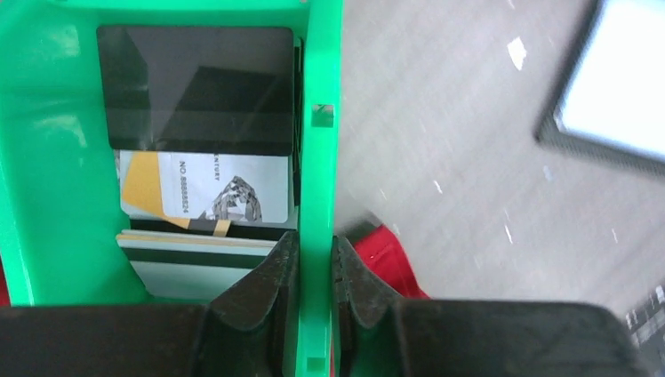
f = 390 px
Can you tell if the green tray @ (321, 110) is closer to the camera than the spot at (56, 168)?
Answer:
Yes
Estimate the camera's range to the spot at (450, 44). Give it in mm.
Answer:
About 203 millimetres from the camera.
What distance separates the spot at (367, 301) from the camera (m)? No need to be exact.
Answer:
The camera is 0.08 metres from the spot at (367, 301).
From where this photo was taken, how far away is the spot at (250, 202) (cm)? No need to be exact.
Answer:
Its depth is about 17 centimetres.
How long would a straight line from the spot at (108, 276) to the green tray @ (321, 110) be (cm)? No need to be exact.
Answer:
Somewhere around 13 centimetres.
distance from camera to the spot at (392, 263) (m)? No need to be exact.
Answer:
Approximately 0.22 metres.
